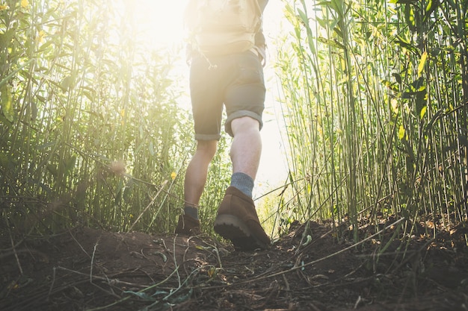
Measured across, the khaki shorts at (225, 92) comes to 0.43 metres.
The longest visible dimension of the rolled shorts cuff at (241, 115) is 0.16 metres.
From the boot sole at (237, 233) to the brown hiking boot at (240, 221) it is 0.04 metres.
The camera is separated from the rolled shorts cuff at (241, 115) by 1.97 metres.
